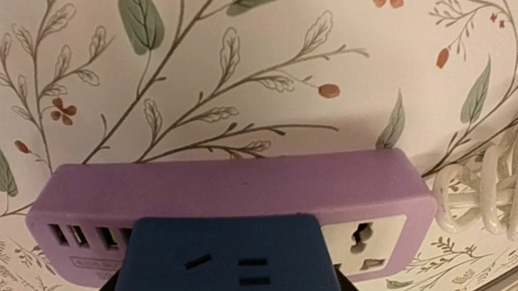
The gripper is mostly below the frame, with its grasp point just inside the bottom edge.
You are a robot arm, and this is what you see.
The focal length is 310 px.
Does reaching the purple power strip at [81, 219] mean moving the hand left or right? Left.
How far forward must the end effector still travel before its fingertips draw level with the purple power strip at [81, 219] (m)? ~0.01 m.
